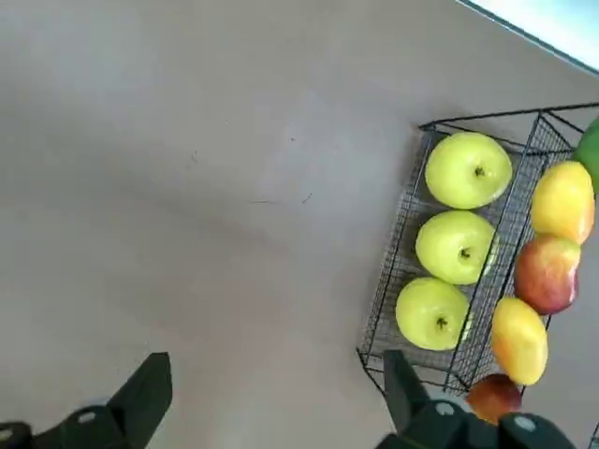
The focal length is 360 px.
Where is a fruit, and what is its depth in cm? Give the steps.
Location: (562, 210)
Edge pixels: (556, 235), (575, 161)
Span in the image = √((575 − 556)² + (235 − 161)²) = 76 px
True span ≈ 8.3 cm
Distance = focal length × true span / span in the image = 360 × 8.3 / 76 = 39.3 cm
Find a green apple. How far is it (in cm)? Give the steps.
Location: (469, 166)
Edge pixels: (454, 206), (483, 134)
Span in the image = √((483 − 454)² + (206 − 134)²) = 78 px
True span ≈ 10.6 cm
Distance = focal length × true span / span in the image = 360 × 10.6 / 78 = 48.9 cm
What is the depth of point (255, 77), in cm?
56.2
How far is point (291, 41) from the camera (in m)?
0.556
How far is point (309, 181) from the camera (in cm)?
58.7
